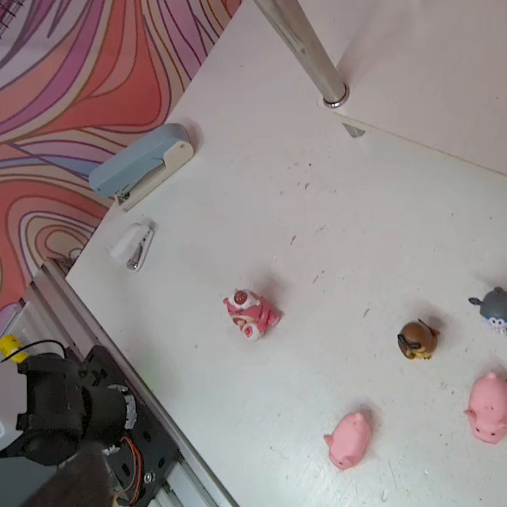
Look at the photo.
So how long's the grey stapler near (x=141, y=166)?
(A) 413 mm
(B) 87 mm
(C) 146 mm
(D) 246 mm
C
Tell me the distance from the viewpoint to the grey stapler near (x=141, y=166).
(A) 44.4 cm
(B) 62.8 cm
B
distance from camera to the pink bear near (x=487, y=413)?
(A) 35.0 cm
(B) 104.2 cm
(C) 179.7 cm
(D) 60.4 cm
A
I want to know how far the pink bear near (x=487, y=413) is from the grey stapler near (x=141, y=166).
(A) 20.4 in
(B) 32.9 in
A
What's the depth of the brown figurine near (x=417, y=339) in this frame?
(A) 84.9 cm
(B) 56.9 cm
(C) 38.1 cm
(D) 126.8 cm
C
